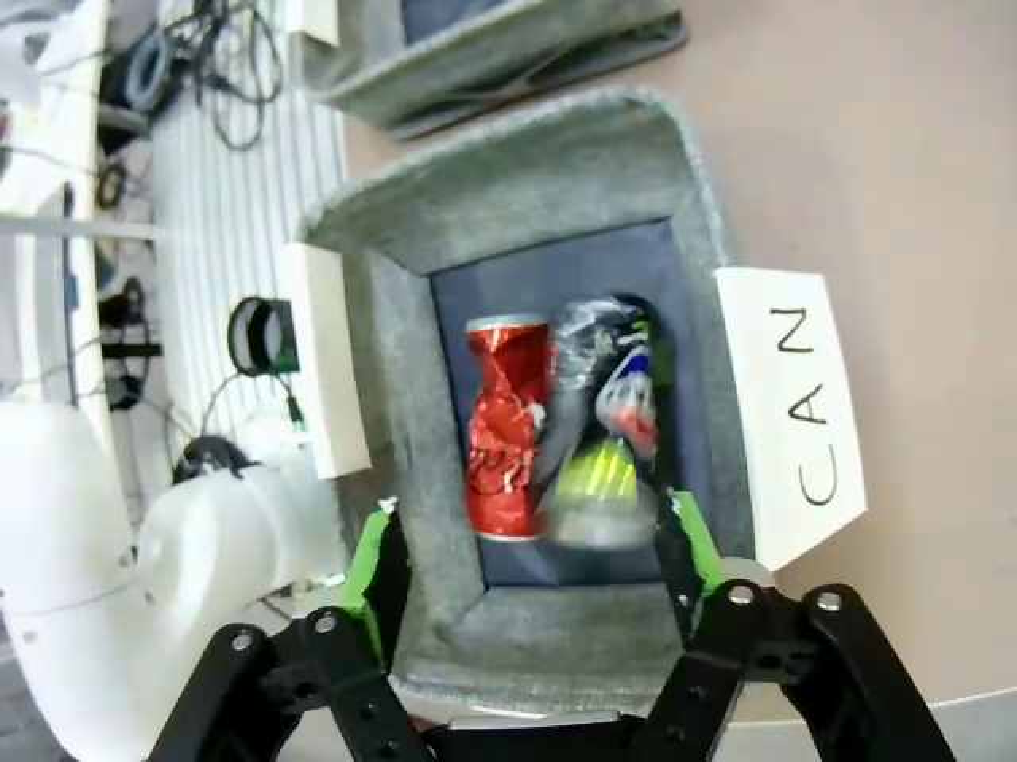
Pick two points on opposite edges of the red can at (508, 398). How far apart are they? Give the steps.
True size ~ 12.6 cm
Opposite edges: (508, 316), (508, 540)
Apparent size = 540 - 316 = 224 px
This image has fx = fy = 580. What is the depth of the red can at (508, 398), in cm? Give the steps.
Distance from the camera = focal length * true size / apparent size = 580 * 12.6 / 224 = 32.6 cm
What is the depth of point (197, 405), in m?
0.731
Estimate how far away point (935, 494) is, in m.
0.266
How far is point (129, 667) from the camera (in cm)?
28.0
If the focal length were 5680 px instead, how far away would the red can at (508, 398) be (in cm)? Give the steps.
Distance from the camera = focal length * true size / apparent size = 5680 * 12.6 / 224 = 319.5 cm
